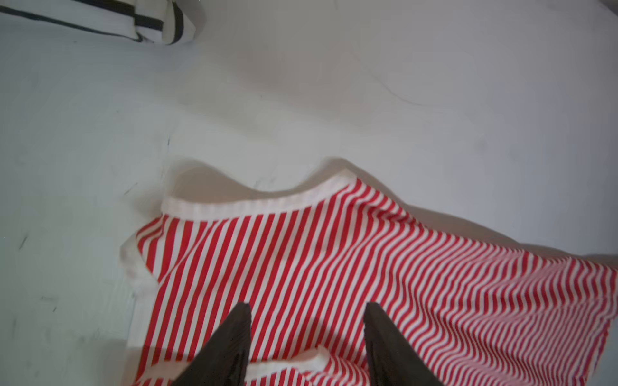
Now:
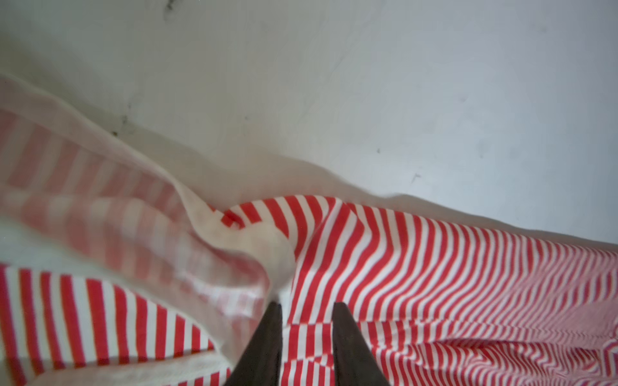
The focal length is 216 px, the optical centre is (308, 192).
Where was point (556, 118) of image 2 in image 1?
[458, 260]
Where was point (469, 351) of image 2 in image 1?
out of view
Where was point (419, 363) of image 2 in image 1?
out of view
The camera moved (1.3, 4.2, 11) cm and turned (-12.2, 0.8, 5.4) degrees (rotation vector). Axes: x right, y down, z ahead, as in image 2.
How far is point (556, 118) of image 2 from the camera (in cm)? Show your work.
Same point in image 1: (458, 260)
Lens distortion: small
Without the rotation = (458, 260) rotated by (12.2, -0.8, -5.4) degrees = (452, 198)
Parallax in x = 452 − 556 = -104 px
Pixels from centre = 452 − 308 = 144 px
Depth = (focal length × move right − pixels from centre × move ahead) / parallax = (216 × 1.3 − 144 × 11) / (-104) = (280.8 − 1584) / (-104) = -1303.2 / (-104) = 12.5 cm
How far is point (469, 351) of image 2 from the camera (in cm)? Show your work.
Same point in image 1: out of view, so can't triangulate
Depth by eye ≈ 17.2 cm
